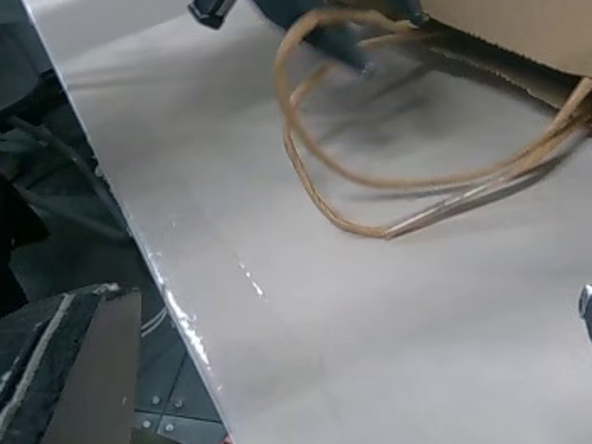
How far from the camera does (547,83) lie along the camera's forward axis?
9.61 inches

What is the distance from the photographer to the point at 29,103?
952mm

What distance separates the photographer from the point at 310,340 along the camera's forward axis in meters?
0.20

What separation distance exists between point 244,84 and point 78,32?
0.411 feet

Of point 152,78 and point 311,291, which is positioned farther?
point 152,78

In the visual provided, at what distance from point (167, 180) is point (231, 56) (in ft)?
0.28

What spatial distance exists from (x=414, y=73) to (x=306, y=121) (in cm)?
5.0

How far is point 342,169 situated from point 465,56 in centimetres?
7.2

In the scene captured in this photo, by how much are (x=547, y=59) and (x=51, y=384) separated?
20.7cm

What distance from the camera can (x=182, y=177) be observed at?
26.9 cm

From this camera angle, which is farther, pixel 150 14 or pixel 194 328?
pixel 150 14

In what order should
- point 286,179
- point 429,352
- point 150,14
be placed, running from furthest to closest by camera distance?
point 150,14, point 286,179, point 429,352

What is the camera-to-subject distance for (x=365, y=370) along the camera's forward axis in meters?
0.19

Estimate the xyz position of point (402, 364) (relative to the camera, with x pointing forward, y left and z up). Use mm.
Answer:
(190, -31, -41)

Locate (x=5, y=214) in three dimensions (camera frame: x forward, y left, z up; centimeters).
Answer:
(101.7, 45.0, 1.1)

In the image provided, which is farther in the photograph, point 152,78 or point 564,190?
point 152,78

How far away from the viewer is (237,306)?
218mm

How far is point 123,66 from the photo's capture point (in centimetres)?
33.7

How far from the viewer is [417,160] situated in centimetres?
24.3

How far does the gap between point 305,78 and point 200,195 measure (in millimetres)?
75

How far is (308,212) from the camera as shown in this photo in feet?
0.79

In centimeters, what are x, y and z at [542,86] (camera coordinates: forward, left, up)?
(24.4, -9.0, 4.9)

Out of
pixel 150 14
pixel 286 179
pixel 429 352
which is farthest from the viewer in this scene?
pixel 150 14
